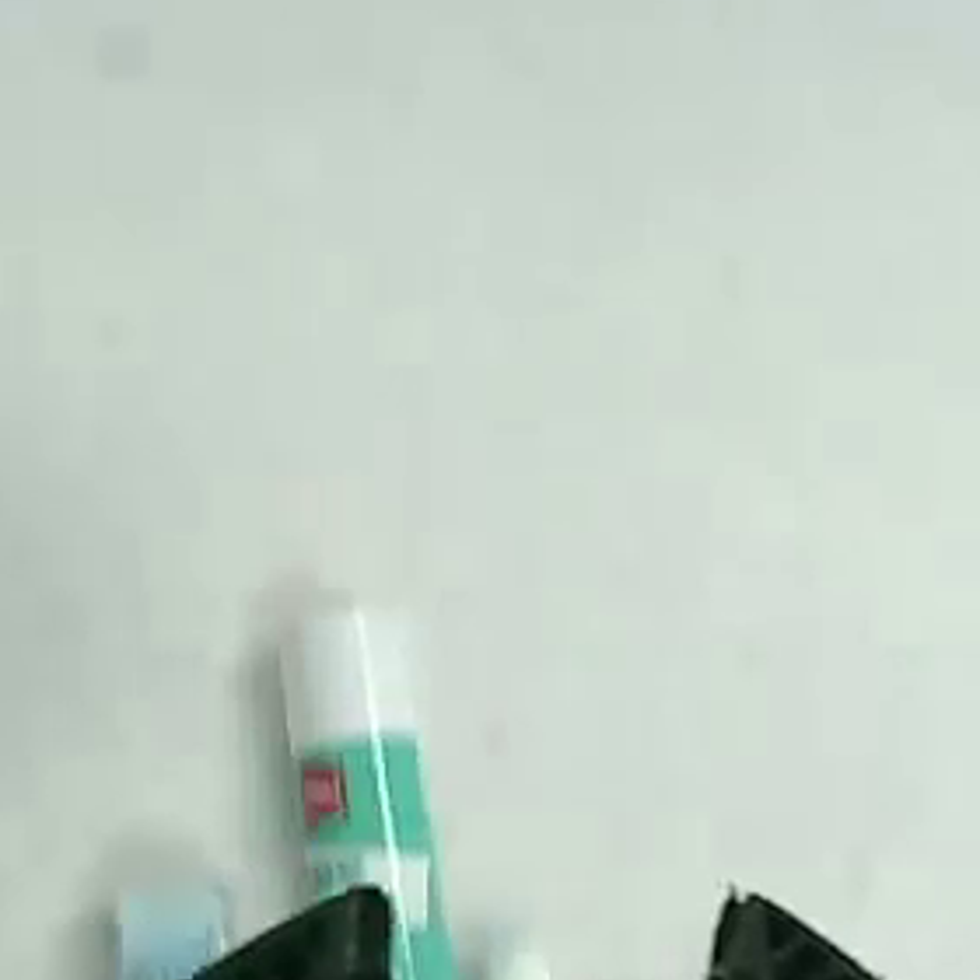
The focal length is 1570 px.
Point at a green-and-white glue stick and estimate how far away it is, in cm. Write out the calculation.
Position in the image: (351, 691)
Edge pixels: (308, 879), (436, 860)
Size in pixels = sqrt((436 - 308)^2 + (879 - 860)^2) = 129 px
Actual size ≈ 2.3 cm
Depth = focal length * actual size / size in pixels = 1570 * 2.3 / 129 = 28.0 cm
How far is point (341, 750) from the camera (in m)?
0.28
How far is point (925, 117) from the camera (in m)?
0.35
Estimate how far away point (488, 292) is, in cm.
32.1
